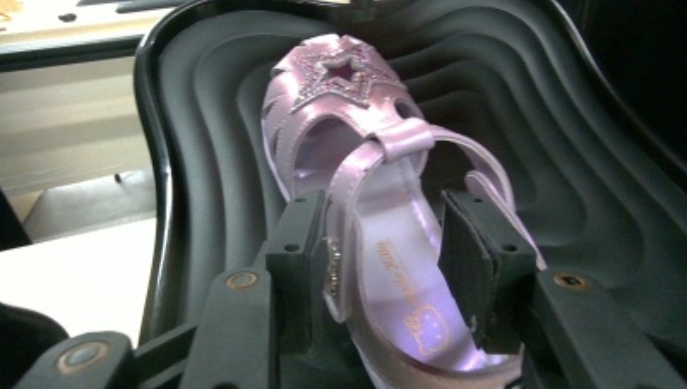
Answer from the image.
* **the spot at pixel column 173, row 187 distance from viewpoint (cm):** 18.0
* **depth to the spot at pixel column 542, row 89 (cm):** 22.8
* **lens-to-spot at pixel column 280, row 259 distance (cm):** 7.5
